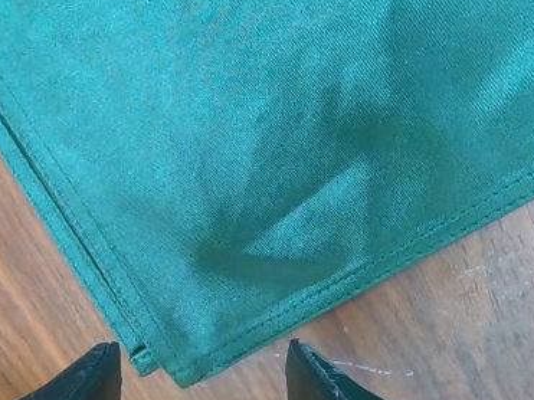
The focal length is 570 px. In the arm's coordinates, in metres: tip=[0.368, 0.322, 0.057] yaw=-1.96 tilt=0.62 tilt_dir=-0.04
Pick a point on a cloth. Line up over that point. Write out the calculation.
Cloth: pixel (245, 124)
Going straight down, the gripper lands at: (233, 303)
Error right in the image ≈ 0.003 m
Error up in the image ≈ 0.058 m
Image right, in the arm's axes = (cos(yaw), sin(yaw)) = (cos(-1.96), sin(-1.96)) = (-0.379, -0.925)
Image up, in the arm's axes = (-sin(yaw), cos(yaw)) = (0.925, -0.379)
Move = error right × image right + error up × image up = 0.003 × (-0.379, -0.925) + 0.058 × (0.925, -0.379) = (0.053, -0.025) m
New position = tip + move = (0.368, 0.322) + (0.053, -0.025) = (0.421, 0.297) m
Distance to move = √(0.053² + (-0.025)²) = 0.059 m
Lined up already (within 0.02 m)? 0.059 ≥ 0.02, so no
